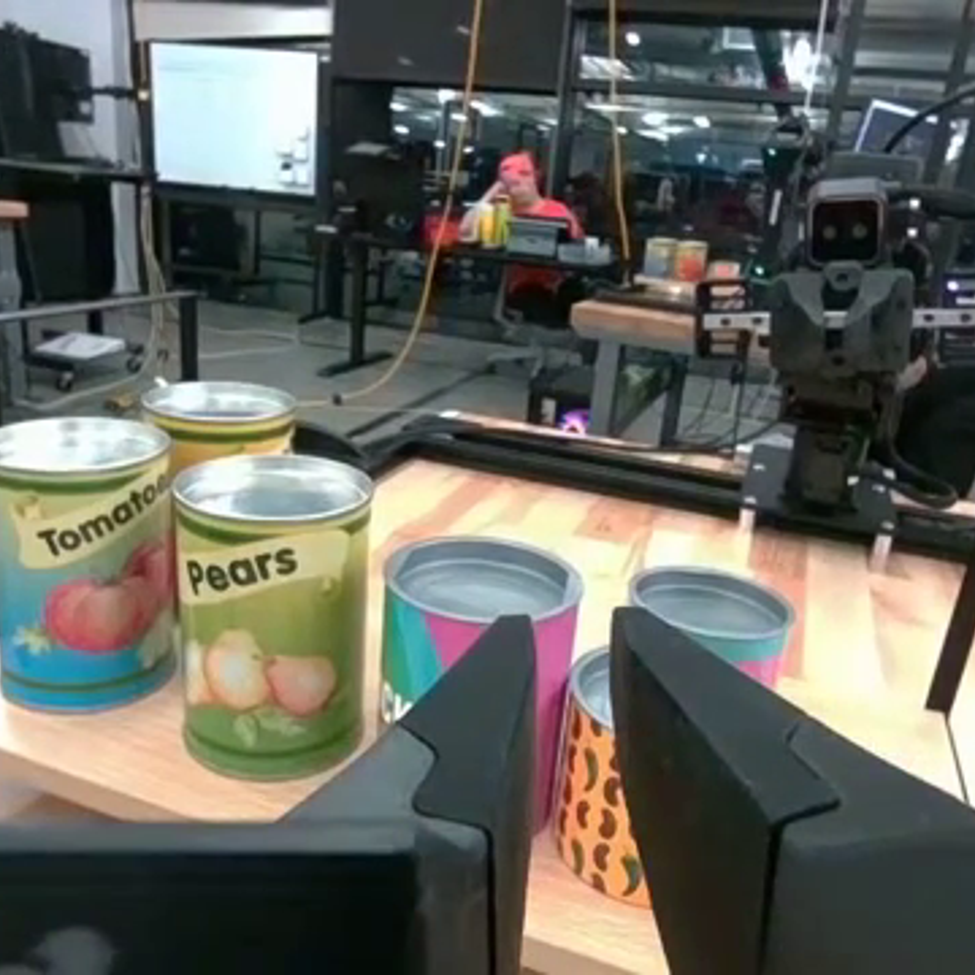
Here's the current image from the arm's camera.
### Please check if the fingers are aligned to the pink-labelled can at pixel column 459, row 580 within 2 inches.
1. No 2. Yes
1.

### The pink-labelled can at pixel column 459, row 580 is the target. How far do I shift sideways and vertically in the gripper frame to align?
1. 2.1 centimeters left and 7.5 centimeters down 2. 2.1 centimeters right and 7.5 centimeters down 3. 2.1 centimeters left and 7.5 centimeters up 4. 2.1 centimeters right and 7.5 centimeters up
1.

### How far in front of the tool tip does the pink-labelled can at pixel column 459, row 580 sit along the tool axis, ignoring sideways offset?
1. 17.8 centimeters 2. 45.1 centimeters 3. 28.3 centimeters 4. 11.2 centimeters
1.

